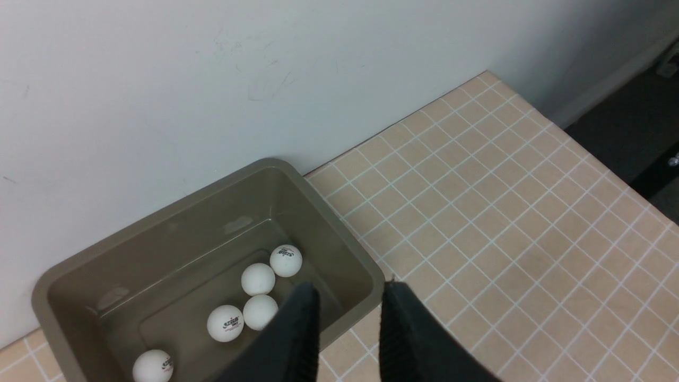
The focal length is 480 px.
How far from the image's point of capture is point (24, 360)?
516mm

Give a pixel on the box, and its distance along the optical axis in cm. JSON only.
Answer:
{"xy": [350, 250], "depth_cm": 53.7}

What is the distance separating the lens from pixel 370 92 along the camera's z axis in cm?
64.9

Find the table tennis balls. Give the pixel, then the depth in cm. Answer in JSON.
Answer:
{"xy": [226, 322], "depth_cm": 52.9}

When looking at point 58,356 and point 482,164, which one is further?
point 482,164

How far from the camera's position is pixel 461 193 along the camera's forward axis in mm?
713

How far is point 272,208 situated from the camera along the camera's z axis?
0.632 meters

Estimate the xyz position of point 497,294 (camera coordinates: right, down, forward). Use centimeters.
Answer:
(20.5, 12.8, 63.1)

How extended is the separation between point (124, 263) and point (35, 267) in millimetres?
84

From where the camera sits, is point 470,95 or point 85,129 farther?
point 470,95

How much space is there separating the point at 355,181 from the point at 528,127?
324mm

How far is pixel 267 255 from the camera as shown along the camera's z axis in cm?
61.5

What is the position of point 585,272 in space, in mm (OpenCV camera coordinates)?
(337, 105, 666)

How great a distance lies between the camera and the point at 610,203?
73.9cm

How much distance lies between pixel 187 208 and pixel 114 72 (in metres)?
0.201

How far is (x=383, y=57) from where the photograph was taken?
60.8 centimetres

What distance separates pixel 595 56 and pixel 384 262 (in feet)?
3.506

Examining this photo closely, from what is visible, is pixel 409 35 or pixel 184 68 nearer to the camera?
pixel 184 68

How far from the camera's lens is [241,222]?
0.616 m
